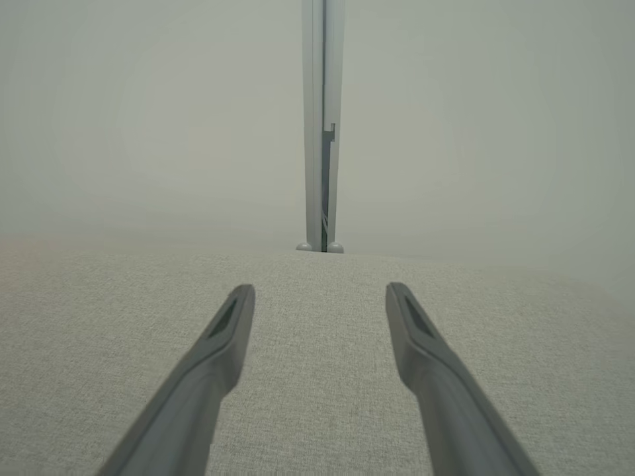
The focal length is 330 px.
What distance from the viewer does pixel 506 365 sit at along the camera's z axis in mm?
265

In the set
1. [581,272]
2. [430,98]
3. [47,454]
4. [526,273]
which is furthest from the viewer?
[581,272]

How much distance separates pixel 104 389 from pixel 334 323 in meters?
0.195

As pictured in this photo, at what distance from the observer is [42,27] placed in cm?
66.3

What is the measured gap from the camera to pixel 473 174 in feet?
2.200

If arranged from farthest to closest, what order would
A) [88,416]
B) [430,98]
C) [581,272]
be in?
[581,272]
[430,98]
[88,416]

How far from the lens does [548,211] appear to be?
67.3cm

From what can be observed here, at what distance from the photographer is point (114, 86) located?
2.272ft

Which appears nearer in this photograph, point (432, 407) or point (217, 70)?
point (432, 407)

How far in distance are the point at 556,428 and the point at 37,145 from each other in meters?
1.058

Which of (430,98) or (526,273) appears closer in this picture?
(526,273)

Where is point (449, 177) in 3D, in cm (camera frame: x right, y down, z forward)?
(27.1, -12.4, 68.0)

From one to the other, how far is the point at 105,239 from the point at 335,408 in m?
0.456

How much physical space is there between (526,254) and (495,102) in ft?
1.095

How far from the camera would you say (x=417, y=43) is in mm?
600

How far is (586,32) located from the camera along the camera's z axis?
55.3 centimetres

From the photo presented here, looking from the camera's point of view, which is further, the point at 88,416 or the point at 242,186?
the point at 242,186

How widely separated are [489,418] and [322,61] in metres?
0.687

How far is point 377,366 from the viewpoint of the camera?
25.9 cm

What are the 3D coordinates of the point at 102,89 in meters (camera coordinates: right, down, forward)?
(-0.456, -0.315, 0.699)

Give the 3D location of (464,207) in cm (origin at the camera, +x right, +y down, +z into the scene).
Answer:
(31.3, -6.4, 69.9)

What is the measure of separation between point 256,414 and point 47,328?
0.224 metres

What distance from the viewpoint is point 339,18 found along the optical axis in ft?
1.989
